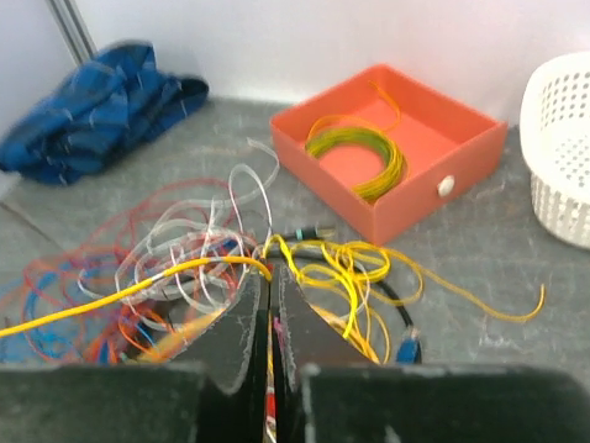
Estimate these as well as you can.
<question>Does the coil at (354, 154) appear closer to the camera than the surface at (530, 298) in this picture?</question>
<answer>no</answer>
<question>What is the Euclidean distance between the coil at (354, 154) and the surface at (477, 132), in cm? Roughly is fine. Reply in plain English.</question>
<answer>The segment joining the coil at (354, 154) and the surface at (477, 132) has a length of 14 centimeters.</answer>
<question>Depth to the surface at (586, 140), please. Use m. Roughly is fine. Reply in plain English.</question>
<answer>In this image, the depth of the surface at (586, 140) is roughly 0.56 meters.</answer>
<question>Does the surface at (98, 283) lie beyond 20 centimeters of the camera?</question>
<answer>yes</answer>
